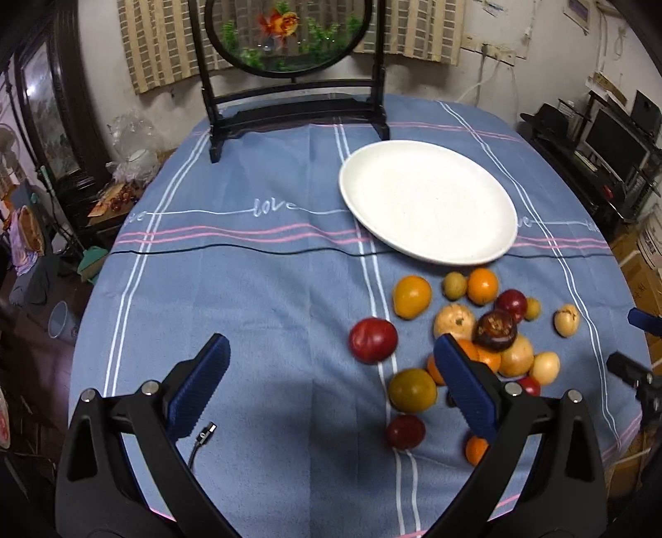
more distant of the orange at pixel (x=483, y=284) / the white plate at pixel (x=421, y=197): white plate
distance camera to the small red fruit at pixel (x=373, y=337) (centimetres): 19.7
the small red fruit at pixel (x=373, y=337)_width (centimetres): 4.1
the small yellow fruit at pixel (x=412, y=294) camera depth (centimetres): 22.6
